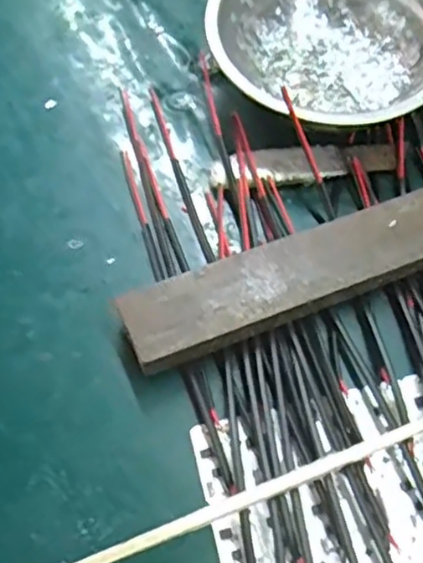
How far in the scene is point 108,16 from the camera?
1.352 ft

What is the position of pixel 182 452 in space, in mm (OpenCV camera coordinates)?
(-13, 74, 285)

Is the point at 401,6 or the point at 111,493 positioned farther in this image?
the point at 401,6

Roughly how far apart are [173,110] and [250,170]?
0.202 ft

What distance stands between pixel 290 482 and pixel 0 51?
11.37 inches

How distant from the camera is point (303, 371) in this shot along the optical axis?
299 mm

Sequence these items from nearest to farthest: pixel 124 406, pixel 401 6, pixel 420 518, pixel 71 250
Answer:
pixel 420 518
pixel 124 406
pixel 71 250
pixel 401 6

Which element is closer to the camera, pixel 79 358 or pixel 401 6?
pixel 79 358

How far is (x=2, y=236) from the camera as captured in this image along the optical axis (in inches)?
13.34

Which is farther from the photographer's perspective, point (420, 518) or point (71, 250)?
point (71, 250)

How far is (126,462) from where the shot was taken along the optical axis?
0.284 metres

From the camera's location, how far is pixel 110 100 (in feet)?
1.240

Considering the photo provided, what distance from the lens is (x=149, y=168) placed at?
355 millimetres

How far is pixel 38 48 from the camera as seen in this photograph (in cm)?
40.2

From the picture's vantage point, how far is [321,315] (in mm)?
313

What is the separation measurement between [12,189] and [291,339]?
16.0cm

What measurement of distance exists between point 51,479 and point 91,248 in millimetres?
113

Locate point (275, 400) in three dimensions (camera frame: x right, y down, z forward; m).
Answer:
(0.028, 0.053, 0.292)

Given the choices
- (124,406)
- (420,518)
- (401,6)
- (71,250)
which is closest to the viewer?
(420,518)

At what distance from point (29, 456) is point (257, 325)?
0.112 meters

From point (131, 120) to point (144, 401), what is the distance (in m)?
0.155

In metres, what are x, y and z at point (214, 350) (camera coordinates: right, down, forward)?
(0.001, 0.031, 0.297)

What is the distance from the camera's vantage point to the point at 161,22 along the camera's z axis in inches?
16.12
